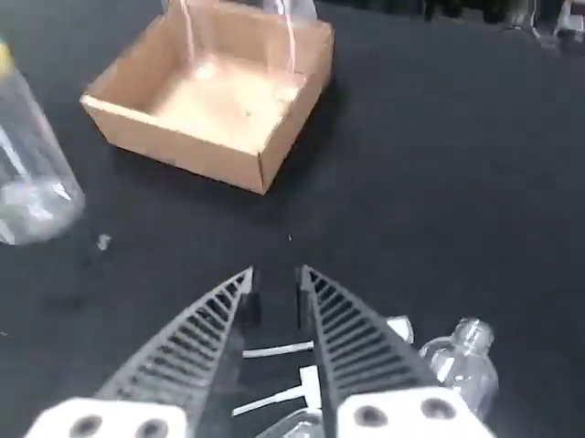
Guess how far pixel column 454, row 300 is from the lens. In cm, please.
~26.6 centimeters

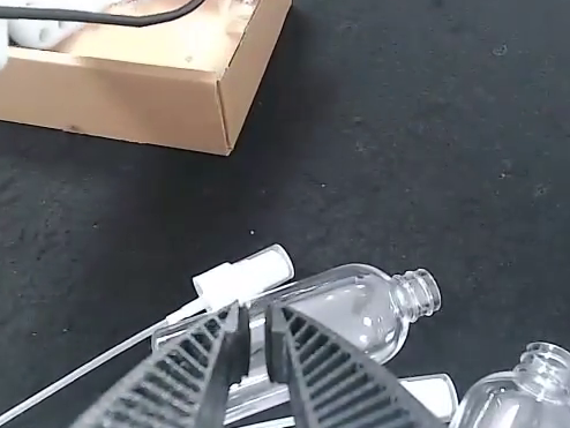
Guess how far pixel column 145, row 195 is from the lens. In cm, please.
~26.6 centimeters

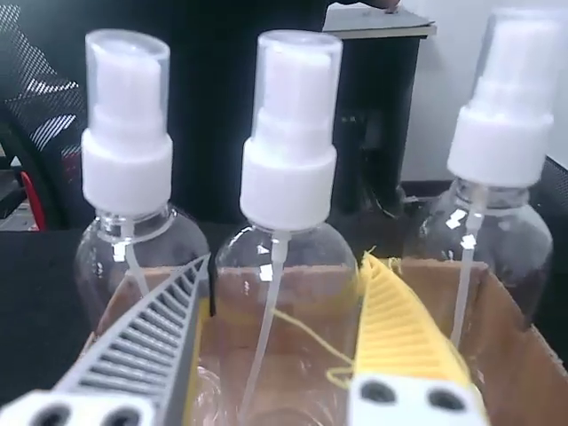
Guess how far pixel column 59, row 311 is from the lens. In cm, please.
~24.0 centimeters

